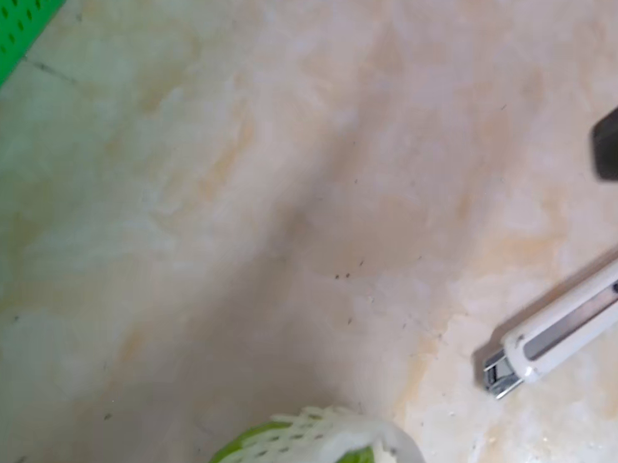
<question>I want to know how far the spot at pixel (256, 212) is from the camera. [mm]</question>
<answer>Maybe 240 mm.</answer>
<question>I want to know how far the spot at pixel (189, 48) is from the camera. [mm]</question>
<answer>Maybe 276 mm.</answer>
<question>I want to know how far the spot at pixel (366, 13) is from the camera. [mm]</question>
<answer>Maybe 286 mm.</answer>
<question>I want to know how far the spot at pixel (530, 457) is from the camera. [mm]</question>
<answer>Maybe 186 mm.</answer>
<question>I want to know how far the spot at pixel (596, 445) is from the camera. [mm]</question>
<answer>Maybe 185 mm.</answer>
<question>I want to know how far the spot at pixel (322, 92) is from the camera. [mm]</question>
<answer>Maybe 265 mm.</answer>
